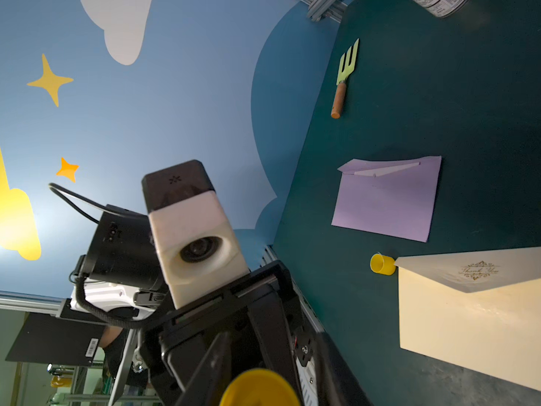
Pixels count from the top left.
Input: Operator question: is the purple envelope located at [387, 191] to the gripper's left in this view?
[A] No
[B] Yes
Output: A
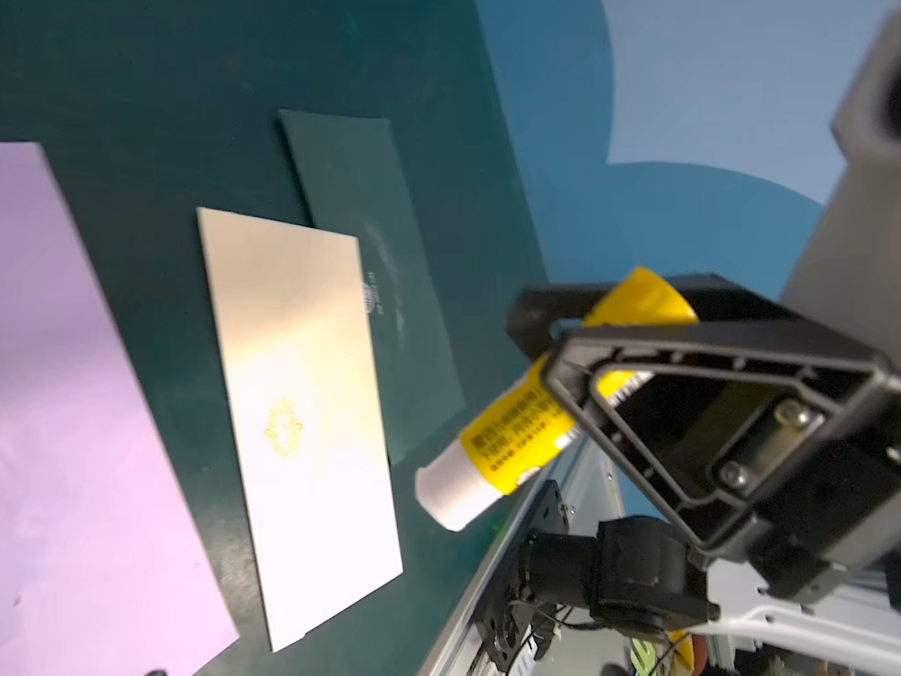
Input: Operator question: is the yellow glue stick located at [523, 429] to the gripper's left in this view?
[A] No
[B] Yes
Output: A
